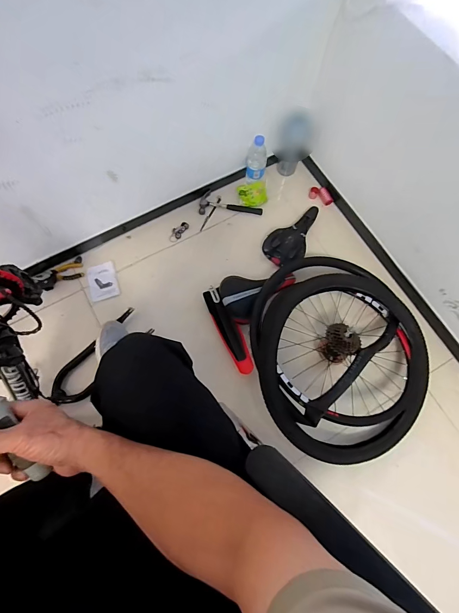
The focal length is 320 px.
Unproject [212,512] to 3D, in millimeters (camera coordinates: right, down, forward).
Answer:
(-15, 189, 291)

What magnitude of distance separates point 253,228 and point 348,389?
2.051 feet

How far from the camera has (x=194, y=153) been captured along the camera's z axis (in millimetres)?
984

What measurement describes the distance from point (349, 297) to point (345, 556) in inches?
33.58

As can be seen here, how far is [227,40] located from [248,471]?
0.992 meters

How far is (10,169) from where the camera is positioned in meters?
0.727

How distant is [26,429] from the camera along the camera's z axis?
362 millimetres

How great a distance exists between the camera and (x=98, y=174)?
2.799 ft

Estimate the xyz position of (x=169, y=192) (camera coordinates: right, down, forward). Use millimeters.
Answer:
(-196, -374, 1045)

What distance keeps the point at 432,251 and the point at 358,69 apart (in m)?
0.536

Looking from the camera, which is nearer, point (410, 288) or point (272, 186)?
point (410, 288)

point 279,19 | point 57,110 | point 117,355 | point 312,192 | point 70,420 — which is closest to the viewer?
point 70,420

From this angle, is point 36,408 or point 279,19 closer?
point 36,408

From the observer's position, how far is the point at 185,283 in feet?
3.418

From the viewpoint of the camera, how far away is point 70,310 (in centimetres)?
100.8

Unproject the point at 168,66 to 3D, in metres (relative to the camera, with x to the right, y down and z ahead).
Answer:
(-0.150, -0.595, 0.785)

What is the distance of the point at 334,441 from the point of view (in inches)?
35.42

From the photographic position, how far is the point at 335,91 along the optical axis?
0.925 metres

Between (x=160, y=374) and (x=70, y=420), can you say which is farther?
(x=160, y=374)

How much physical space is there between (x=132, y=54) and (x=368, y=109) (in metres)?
0.631

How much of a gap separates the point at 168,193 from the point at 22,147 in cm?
43.8

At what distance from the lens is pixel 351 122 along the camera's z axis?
94.8 cm

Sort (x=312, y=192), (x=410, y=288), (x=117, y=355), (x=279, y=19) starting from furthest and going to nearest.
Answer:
(x=312, y=192) → (x=410, y=288) → (x=279, y=19) → (x=117, y=355)
